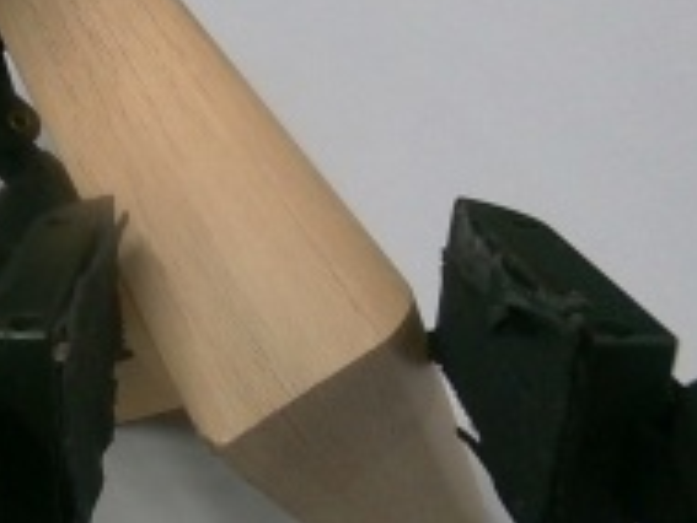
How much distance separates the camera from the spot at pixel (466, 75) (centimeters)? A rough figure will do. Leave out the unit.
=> 32
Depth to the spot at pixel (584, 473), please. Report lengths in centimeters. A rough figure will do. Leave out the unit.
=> 8
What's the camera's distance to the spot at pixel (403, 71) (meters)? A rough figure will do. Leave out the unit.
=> 0.32
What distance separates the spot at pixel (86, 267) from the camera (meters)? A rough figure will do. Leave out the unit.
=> 0.08
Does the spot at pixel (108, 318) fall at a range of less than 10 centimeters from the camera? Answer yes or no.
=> yes
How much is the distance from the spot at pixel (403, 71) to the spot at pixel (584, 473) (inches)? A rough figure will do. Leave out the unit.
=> 10
